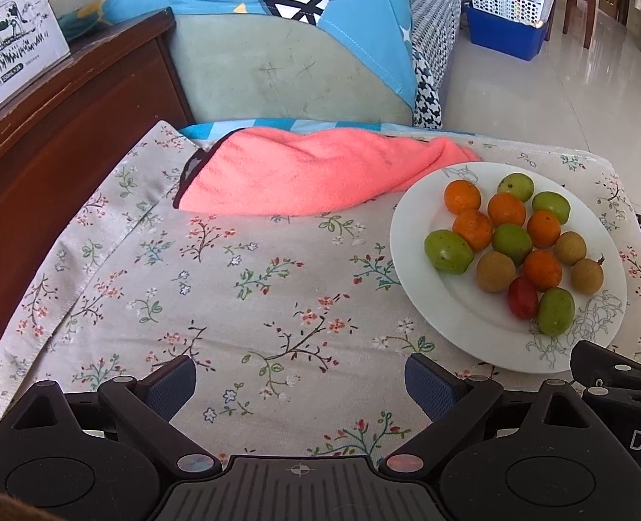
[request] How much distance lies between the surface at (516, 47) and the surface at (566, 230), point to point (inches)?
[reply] Measured in 3D, the distance from the surface at (516, 47) to the surface at (566, 230) is 61 inches.
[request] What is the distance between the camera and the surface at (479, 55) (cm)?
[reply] The surface at (479, 55) appears at a camera distance of 130 centimeters.
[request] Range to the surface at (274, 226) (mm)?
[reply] The surface at (274, 226) sits 309 millimeters from the camera.
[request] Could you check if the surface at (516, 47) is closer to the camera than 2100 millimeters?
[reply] yes
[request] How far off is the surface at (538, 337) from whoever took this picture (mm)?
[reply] The distance between the lens and the surface at (538, 337) is 202 millimeters.
